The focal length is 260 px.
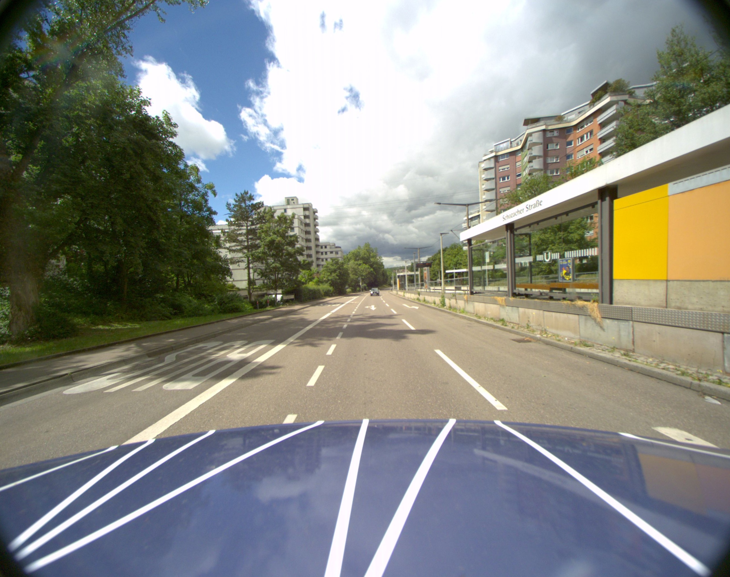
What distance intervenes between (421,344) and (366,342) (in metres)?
1.65

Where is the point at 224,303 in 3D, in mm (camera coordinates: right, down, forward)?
(-10680, 864, 19228)

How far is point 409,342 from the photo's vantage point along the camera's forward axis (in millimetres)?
7605

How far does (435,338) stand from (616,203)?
5516 millimetres

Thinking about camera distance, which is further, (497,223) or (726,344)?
(497,223)

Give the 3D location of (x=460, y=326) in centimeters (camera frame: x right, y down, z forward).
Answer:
(371, 139, 1009)

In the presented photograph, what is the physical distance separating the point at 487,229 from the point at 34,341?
15563mm

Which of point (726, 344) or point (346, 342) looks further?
point (346, 342)

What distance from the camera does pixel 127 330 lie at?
36.5 ft

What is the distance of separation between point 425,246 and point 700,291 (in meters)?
53.2

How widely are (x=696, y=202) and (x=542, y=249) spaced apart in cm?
3487

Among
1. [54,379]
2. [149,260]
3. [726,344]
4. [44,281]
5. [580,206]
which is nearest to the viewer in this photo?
[726,344]

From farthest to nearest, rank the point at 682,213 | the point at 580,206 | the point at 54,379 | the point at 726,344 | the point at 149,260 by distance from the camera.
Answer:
the point at 149,260 > the point at 580,206 > the point at 54,379 > the point at 682,213 > the point at 726,344

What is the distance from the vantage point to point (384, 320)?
1281cm

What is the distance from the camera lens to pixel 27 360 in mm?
5876

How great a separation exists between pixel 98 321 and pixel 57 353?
7.06m

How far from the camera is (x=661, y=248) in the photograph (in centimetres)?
423

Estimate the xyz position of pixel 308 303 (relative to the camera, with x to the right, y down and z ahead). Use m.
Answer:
(-6.45, 1.35, 28.48)

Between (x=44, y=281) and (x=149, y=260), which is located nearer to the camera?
(x=44, y=281)

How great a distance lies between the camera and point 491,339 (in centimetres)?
767

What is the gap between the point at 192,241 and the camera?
2242cm

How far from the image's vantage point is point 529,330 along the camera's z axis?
7802 millimetres

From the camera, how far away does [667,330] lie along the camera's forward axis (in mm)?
4140
